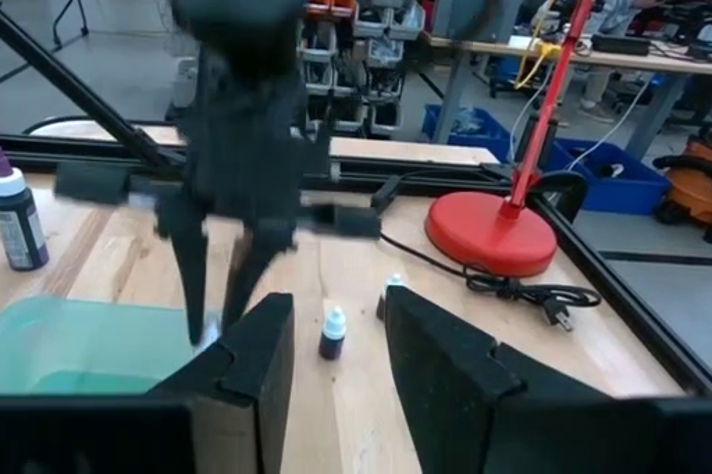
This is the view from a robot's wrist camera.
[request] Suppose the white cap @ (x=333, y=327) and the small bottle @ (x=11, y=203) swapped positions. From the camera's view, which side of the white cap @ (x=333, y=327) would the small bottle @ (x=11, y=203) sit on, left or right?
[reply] right
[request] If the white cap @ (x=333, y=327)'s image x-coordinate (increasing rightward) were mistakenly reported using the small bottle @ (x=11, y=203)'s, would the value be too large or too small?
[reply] too small
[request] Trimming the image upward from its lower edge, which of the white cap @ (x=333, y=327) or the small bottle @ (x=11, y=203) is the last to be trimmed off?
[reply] the small bottle
